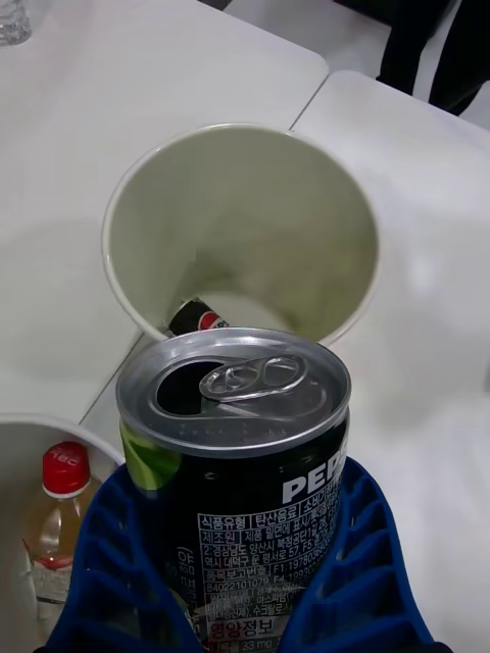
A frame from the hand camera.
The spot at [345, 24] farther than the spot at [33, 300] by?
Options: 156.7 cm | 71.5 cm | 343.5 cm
156.7 cm
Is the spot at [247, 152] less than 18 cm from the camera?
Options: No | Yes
No
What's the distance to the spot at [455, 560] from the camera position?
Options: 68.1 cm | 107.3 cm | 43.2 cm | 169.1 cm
43.2 cm
